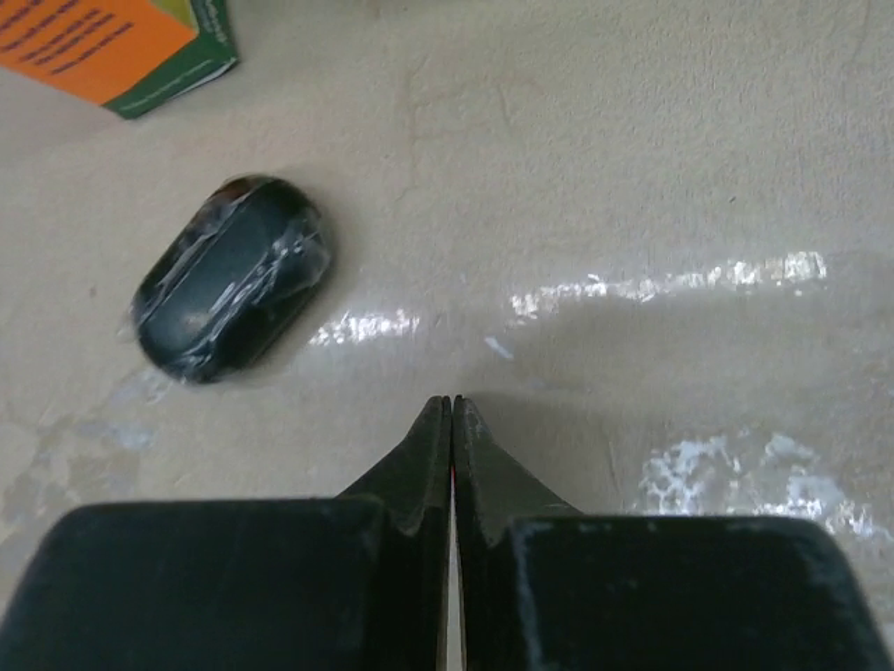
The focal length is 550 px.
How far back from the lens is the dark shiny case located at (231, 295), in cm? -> The depth is 14.6 cm.
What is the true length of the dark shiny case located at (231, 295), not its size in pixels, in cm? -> Around 6.3 cm, longest side.
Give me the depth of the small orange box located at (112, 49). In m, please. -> Close to 0.147 m.
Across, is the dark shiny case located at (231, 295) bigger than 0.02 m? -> Yes.
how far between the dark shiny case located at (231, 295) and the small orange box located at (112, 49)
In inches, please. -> Best guess: 2.9 in.
